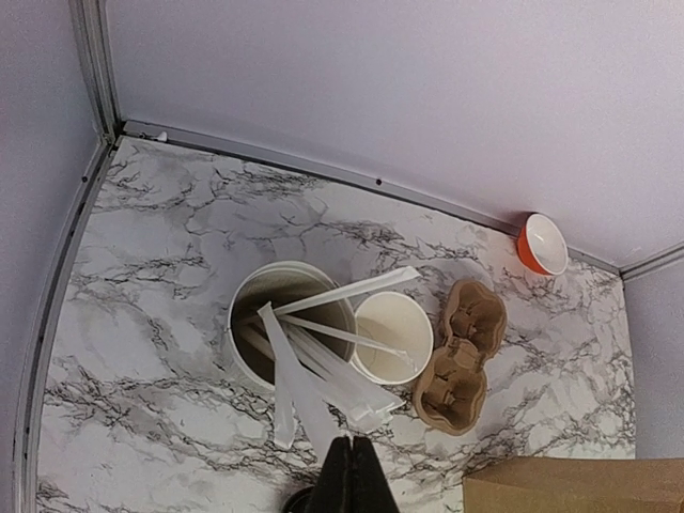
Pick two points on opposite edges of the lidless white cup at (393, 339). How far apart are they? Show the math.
True size ≈ 8.7 cm
Endpoints: (390, 383), (397, 293)
Apparent size = √((397 − 390)² + (383 − 293)²) = 90 px
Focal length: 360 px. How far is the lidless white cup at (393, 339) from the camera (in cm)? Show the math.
Distance from the camera = focal length × true size / apparent size = 360 × 8.7 / 90 = 34.8 cm
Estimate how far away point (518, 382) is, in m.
0.52
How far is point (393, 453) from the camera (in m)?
0.41
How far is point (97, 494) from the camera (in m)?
0.28
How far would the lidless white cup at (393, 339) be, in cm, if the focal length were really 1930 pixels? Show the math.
Distance from the camera = focal length × true size / apparent size = 1930 × 8.7 / 90 = 186.6 cm
